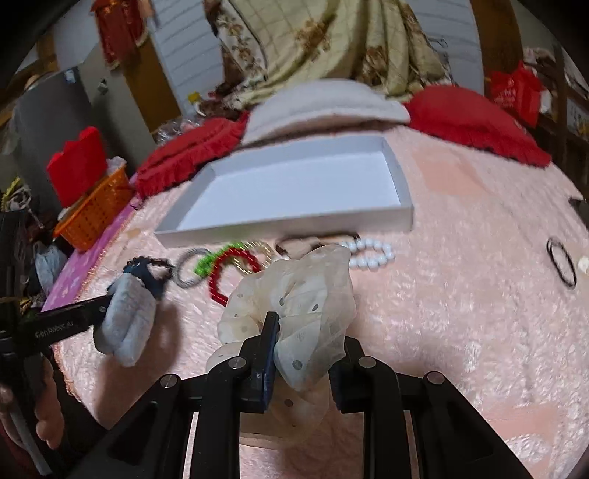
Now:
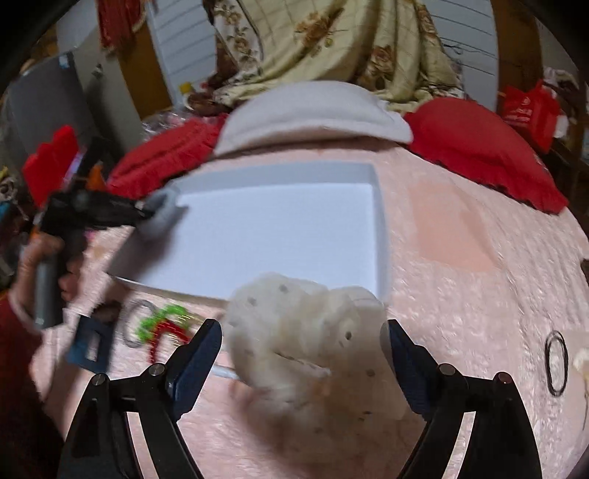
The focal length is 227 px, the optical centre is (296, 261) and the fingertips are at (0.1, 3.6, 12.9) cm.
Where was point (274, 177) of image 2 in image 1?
[302, 152]
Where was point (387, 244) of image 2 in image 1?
[406, 181]
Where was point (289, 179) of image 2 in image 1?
[315, 153]
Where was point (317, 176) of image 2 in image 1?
[338, 149]
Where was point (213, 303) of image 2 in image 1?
[274, 228]
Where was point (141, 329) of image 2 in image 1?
[199, 267]
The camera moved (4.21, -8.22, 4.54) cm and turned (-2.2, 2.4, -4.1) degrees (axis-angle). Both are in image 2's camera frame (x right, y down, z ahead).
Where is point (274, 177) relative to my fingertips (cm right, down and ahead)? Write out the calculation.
In image 1: (302, 152)
Lens distortion: too large to triangulate
Estimated depth ≈ 31.3 cm
Right of the camera ≈ -3.2 cm
Down from the camera ≈ -12.3 cm
Offset = (right, down, depth) - fingertips = (-3.2, -12.3, 31.3) - (0.1, 3.6, 12.9) = (-3.3, -15.9, 18.4) cm
Would closing now pinch that exact spot? no
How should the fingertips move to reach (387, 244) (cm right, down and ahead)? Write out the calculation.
In image 1: (406, 181)
Lens distortion: too large to triangulate
Estimated depth ≈ 17.9 cm
Right of the camera ≈ 7.6 cm
Down from the camera ≈ -1.4 cm
Offset = (right, down, depth) - fingertips = (7.6, -1.4, 17.9) - (0.1, 3.6, 12.9) = (7.5, -5.0, 5.0) cm
Would closing now pinch that exact spot? no
